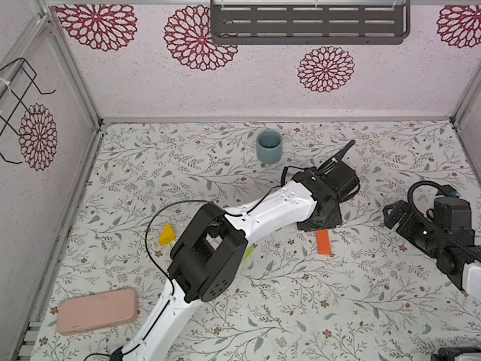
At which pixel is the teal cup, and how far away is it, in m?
(268, 144), 1.111 m
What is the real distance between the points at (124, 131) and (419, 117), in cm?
96.3
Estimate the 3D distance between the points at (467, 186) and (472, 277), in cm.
55.3
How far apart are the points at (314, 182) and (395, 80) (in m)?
0.63
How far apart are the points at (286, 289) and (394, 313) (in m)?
0.25
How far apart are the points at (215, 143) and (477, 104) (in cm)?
82.8
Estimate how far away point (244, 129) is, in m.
1.22
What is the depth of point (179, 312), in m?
0.59
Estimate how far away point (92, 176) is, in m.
1.11
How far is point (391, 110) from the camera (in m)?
1.28
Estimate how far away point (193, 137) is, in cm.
119.6
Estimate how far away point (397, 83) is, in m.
1.19
